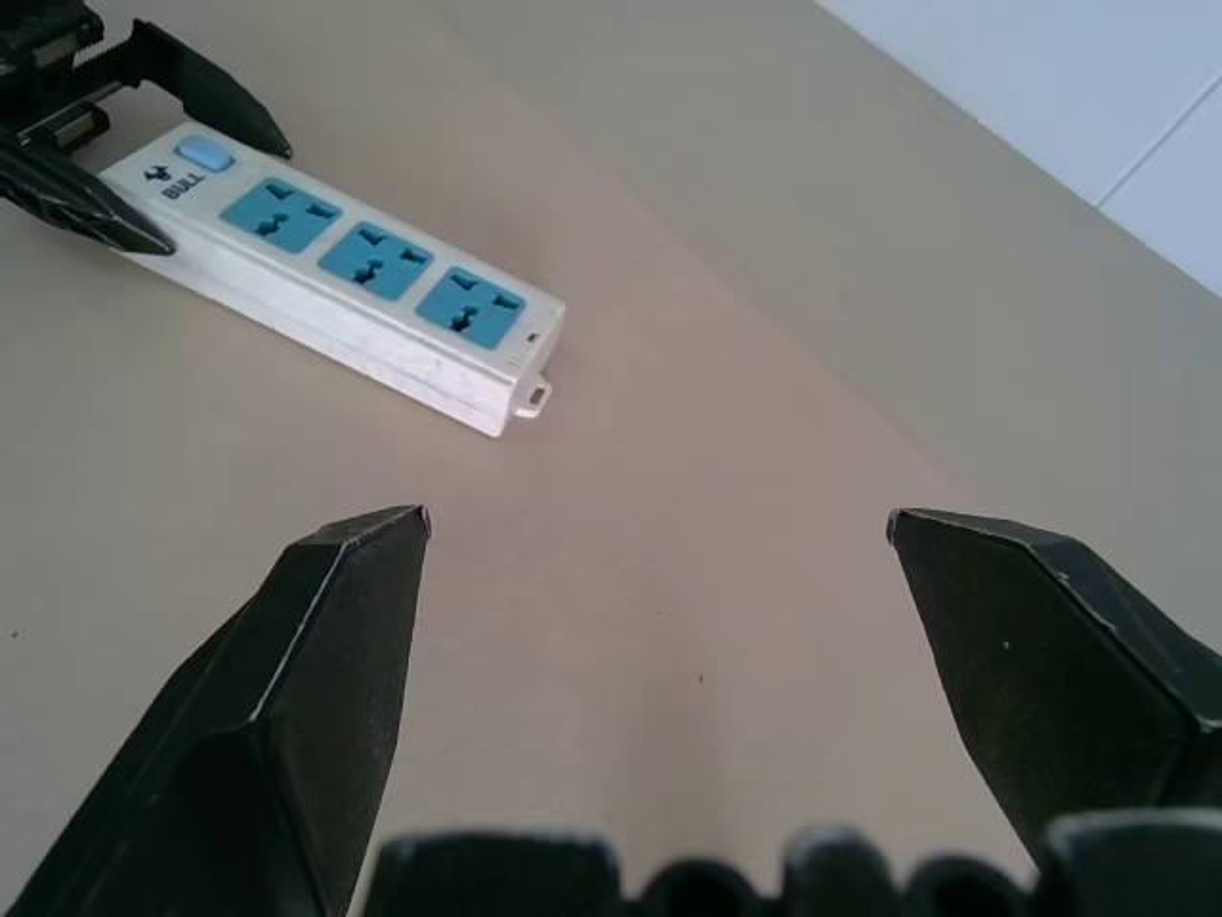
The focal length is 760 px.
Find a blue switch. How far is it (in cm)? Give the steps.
Position in the image: (210, 153)
Edge pixels: (184, 141), (230, 164)
Apparent size = √((230 − 184)² + (164 − 141)²) = 51 px
Actual size ≈ 1.8 cm
Distance from the camera = focal length × actual size ÷ apparent size = 760 × 1.8 ÷ 51 = 26.8 cm
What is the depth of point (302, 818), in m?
0.062
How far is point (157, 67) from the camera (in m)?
0.290
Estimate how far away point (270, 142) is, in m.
0.299
